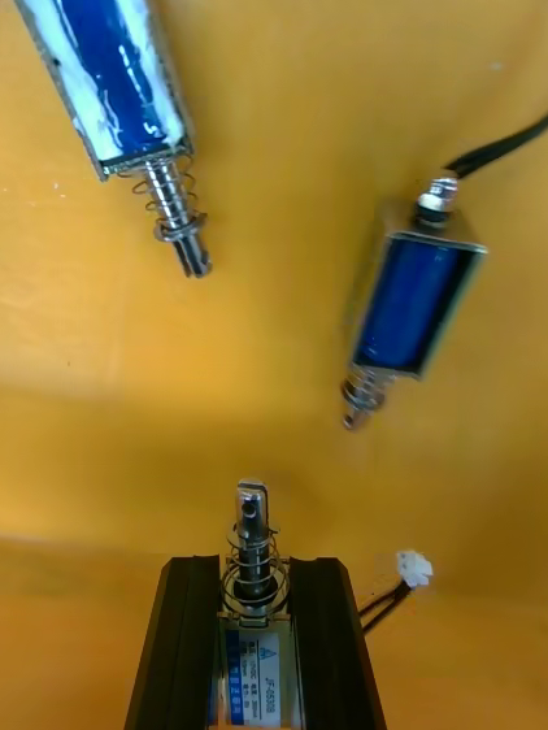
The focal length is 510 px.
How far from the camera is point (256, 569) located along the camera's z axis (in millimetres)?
97

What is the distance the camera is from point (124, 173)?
0.075 m

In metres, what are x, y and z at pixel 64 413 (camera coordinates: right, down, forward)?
(-0.047, 0.011, 0.114)

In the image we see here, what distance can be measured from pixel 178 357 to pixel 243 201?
3.6cm

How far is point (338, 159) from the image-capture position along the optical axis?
8.7 centimetres

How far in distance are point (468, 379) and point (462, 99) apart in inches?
2.30

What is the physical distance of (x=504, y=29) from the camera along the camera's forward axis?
3.02 inches

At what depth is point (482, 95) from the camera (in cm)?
8.2

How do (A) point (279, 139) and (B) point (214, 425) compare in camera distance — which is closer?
(A) point (279, 139)

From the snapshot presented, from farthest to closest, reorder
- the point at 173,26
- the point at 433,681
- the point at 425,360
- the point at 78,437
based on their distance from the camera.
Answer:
the point at 433,681
the point at 78,437
the point at 425,360
the point at 173,26

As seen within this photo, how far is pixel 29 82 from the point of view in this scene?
0.253 ft

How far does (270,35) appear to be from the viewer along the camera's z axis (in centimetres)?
7.6

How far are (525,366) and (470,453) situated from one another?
0.026 m

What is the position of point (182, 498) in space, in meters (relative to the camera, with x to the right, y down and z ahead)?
(-0.023, 0.034, 0.131)

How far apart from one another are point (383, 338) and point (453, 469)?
54 millimetres

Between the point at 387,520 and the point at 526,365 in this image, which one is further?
the point at 387,520

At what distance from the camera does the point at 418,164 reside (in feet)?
0.288

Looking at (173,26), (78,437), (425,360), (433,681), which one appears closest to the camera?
(173,26)

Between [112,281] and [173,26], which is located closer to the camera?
[173,26]

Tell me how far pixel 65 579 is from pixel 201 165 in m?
0.109

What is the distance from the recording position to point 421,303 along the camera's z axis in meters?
0.088

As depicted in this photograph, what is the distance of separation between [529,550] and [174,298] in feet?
0.404

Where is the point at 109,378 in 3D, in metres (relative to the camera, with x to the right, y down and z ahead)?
(-0.036, 0.003, 0.110)
